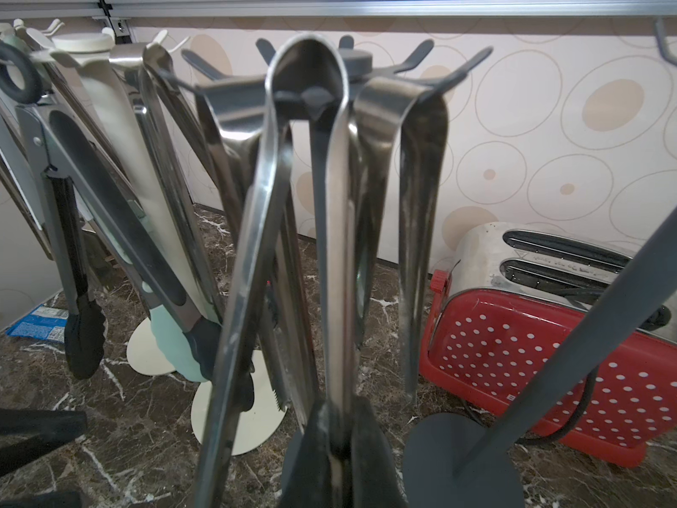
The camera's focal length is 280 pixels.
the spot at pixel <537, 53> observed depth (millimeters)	362
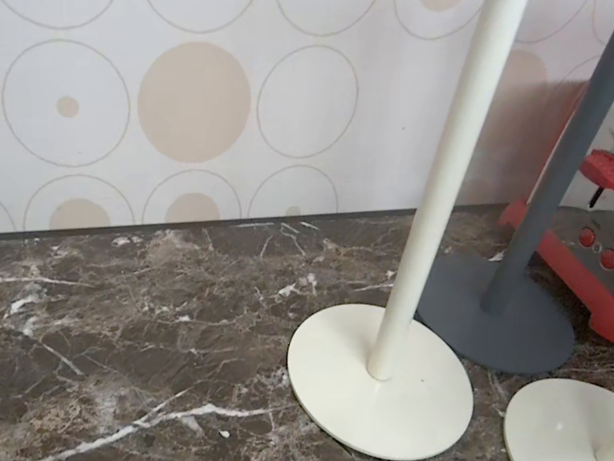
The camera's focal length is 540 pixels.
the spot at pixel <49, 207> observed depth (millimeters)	496
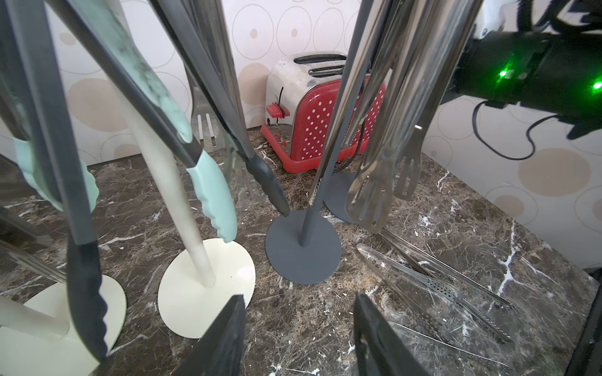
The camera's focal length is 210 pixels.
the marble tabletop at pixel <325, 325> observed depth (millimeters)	308
